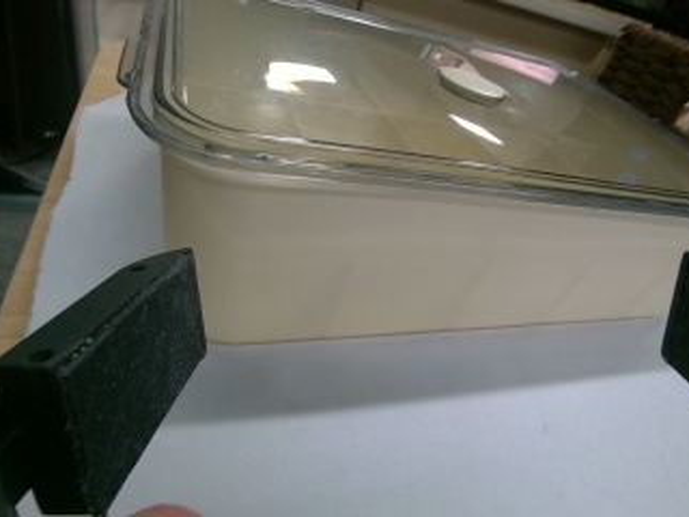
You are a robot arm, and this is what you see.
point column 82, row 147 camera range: 10.2 inches
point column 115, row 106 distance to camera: 11.8 inches
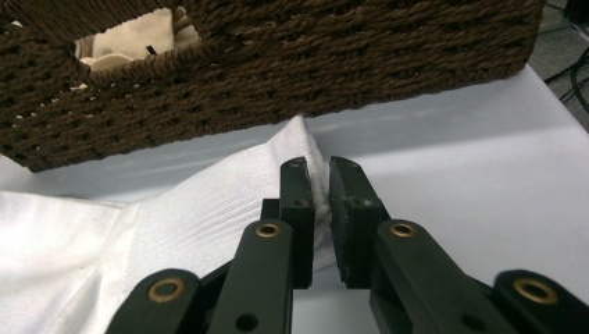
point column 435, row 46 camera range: 5.7 inches
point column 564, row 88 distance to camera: 39.6 inches
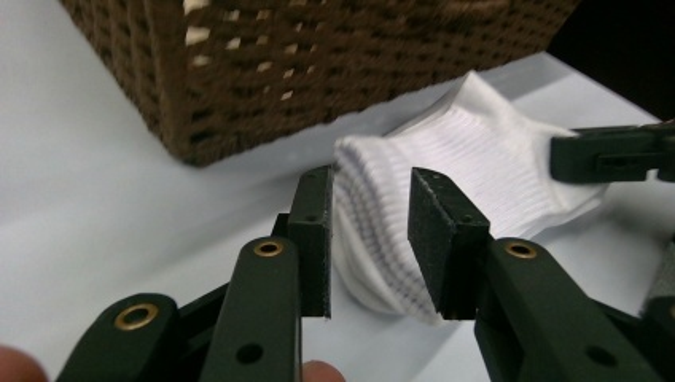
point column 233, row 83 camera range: 5.5 inches
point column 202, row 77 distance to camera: 5.0 inches
